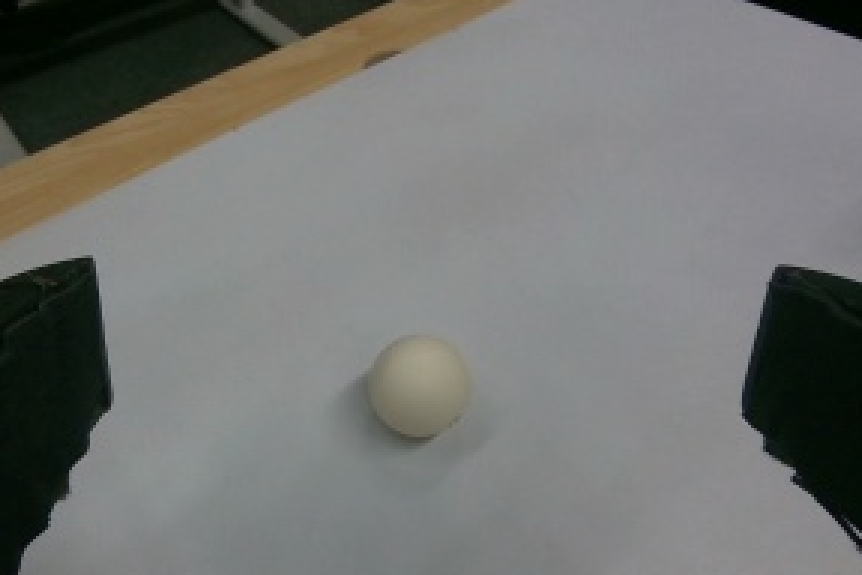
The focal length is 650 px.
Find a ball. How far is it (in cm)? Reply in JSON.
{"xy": [420, 387], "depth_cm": 24.5}
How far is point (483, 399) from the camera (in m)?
0.278
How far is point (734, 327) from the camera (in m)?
0.300
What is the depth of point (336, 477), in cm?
25.5
